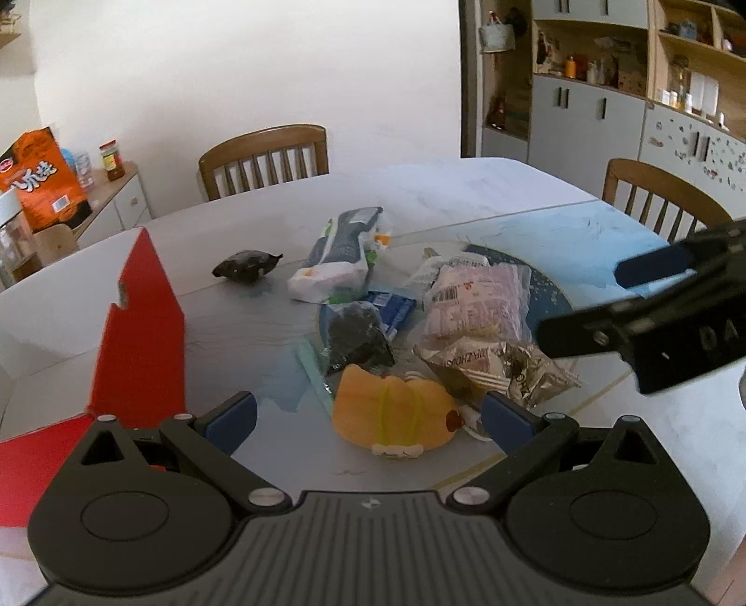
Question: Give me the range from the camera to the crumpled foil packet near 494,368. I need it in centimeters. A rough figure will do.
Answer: ~19 cm

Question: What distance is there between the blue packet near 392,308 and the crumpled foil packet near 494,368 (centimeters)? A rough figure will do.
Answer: ~13 cm

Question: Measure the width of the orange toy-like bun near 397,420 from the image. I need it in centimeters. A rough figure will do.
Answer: ~4 cm

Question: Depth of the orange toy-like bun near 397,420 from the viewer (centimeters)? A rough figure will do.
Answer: ~18 cm

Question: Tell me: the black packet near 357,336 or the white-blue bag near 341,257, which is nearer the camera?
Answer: the black packet

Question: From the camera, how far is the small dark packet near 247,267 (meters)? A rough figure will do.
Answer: ~0.34 m

